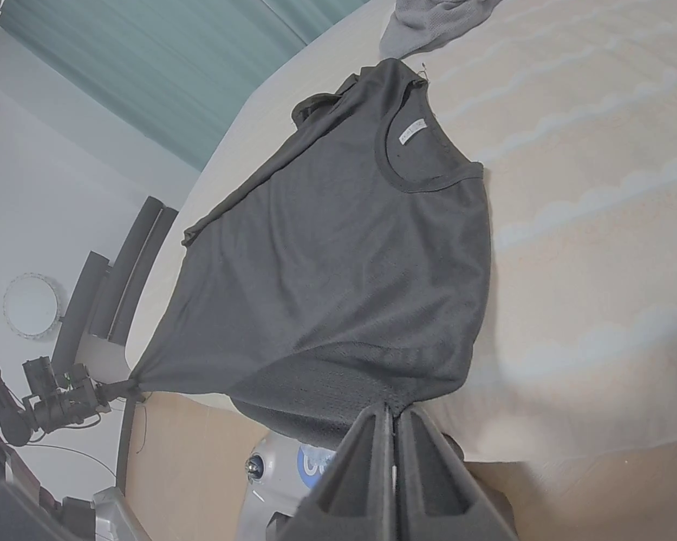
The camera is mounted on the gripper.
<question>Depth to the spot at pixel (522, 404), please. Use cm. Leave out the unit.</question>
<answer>11.3</answer>
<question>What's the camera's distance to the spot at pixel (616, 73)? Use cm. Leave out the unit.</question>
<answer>12.1</answer>
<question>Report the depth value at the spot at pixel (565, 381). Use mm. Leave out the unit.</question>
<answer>101</answer>
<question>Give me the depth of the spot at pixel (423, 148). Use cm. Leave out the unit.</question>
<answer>23.1</answer>
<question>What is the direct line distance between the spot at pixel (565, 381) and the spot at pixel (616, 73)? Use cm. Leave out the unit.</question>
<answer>23.7</answer>
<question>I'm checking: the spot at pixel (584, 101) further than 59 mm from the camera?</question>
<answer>yes</answer>
